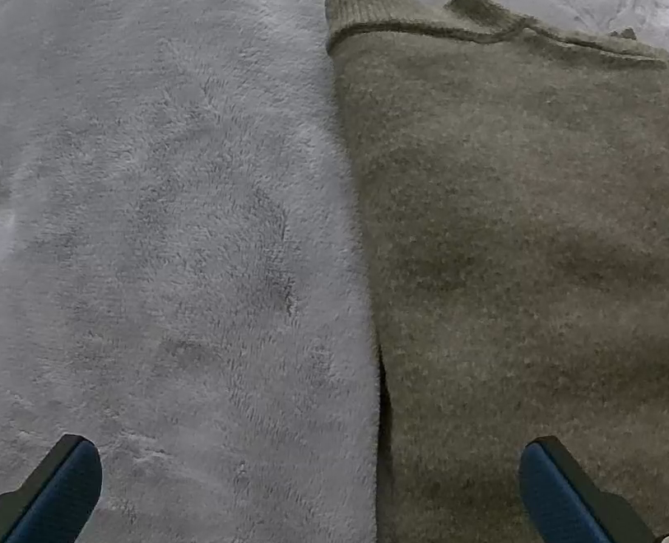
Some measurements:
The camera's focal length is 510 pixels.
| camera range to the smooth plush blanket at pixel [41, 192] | 216 millimetres |
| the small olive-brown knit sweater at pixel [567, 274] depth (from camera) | 166 millimetres |
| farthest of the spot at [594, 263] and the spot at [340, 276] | The spot at [340, 276] |
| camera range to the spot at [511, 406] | 157 millimetres |
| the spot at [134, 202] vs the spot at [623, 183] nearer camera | The spot at [623, 183] |
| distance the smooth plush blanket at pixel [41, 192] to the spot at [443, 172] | 184 millimetres |
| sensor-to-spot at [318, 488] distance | 177 millimetres |
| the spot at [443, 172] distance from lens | 175 millimetres |
